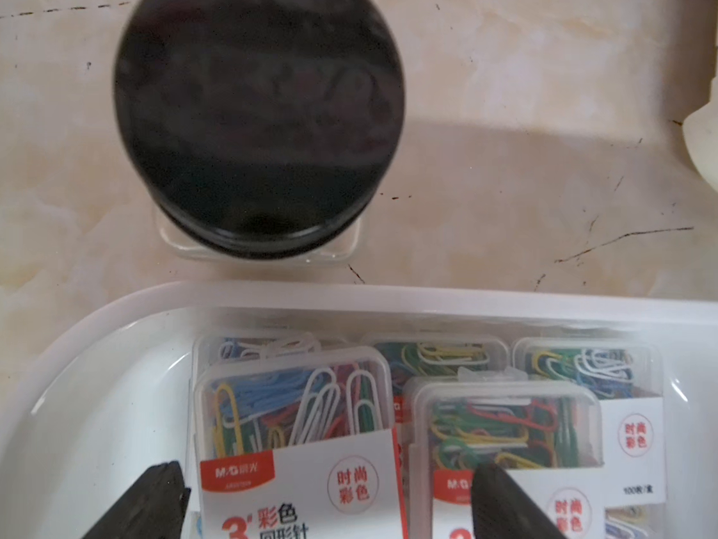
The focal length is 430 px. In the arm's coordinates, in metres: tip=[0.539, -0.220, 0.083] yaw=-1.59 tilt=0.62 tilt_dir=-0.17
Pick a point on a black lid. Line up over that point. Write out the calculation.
Black lid: at (260, 75)
Going straight down, the gripper lands at: (313, 481)
Gap right in the image ≈ -0.012 m
Gap up in the image ≈ 0.068 m
Image right, in the arm's axes = (cos(yaw), sin(yaw)) = (cos(-1.59), sin(-1.59)) = (-0.019, -1.000)
Image up, in the arm's axes = (-sin(yaw), cos(yaw)) = (1.000, -0.019)
Move = gap right * image right + gap up * image up = -0.012 * (-0.019, -1.000) + 0.068 * (1.000, -0.019) = (0.068, 0.011) m
Target = tip + move = (0.539, -0.220) + (0.068, 0.011) = (0.607, -0.209) m
Distance to move = sqrt(0.068^2 + 0.011^2) = 0.069 m
Lined up already (within 0.02 m)? 0.069 >= 0.02, so no
